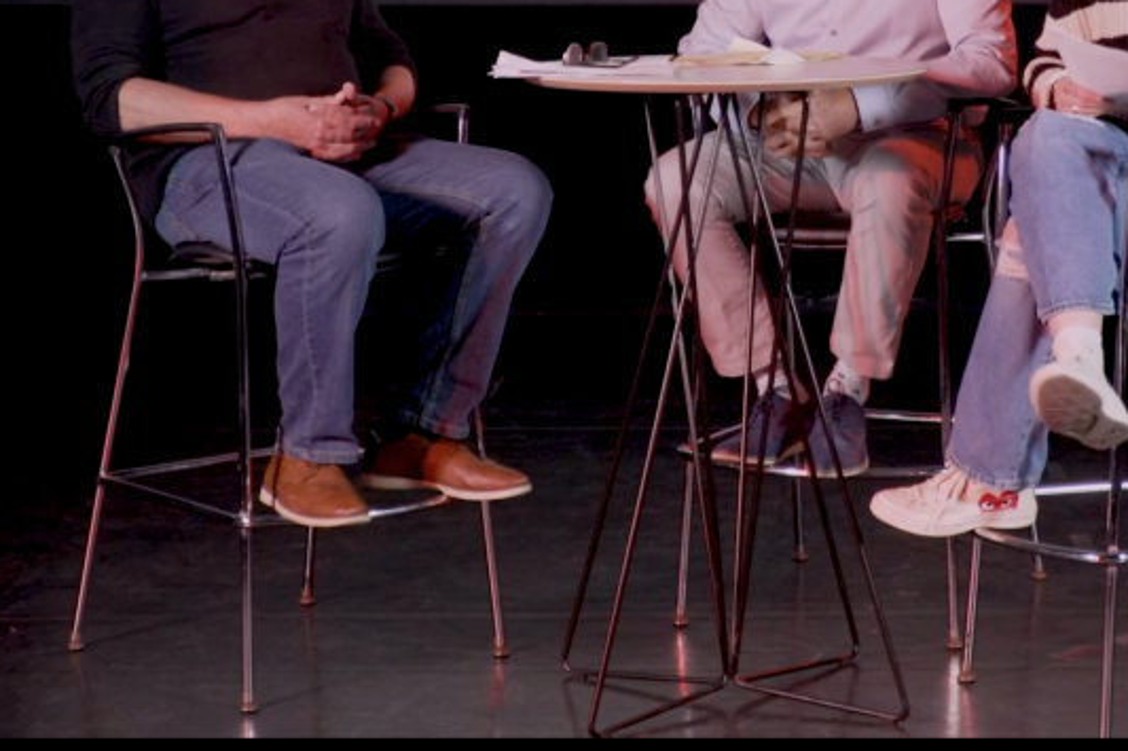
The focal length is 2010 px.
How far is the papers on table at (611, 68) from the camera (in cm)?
255.1
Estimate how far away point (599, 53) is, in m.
2.67
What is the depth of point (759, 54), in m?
2.62
